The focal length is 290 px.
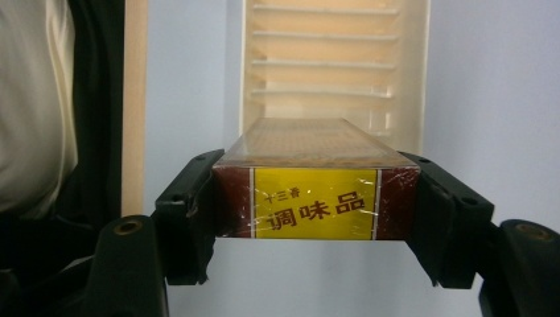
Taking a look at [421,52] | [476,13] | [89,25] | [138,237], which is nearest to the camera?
[138,237]

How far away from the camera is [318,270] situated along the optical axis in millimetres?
320

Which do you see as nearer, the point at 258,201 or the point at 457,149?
the point at 258,201

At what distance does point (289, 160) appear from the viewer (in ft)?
0.286

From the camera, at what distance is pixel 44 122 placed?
1.042 ft

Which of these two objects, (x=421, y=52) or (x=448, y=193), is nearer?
(x=448, y=193)

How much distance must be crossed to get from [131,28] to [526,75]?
1.405 ft

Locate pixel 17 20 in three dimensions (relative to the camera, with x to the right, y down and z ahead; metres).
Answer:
(-0.265, -0.140, 0.290)

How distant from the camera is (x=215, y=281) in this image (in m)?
0.324

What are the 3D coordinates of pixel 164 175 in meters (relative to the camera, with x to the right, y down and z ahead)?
(-0.126, 0.019, 0.315)

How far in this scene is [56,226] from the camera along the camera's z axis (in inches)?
16.33

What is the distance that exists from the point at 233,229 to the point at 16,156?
35.7cm

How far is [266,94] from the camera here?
10.29 inches

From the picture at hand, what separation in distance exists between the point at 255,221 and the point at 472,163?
1.017 feet

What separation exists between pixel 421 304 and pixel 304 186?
32.5 cm

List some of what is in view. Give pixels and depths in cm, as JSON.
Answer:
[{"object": "yellow label", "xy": [316, 201], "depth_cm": 8.1}]

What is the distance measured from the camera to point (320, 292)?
0.322 metres

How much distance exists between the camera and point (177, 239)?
2.84 inches
